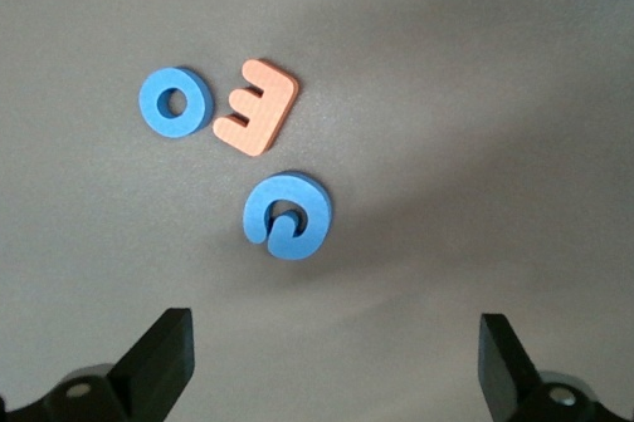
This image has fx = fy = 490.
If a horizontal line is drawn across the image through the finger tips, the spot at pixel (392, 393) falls below it.
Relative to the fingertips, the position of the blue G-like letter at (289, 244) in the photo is higher.
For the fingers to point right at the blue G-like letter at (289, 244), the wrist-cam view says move up.
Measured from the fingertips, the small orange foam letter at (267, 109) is 3 inches away.
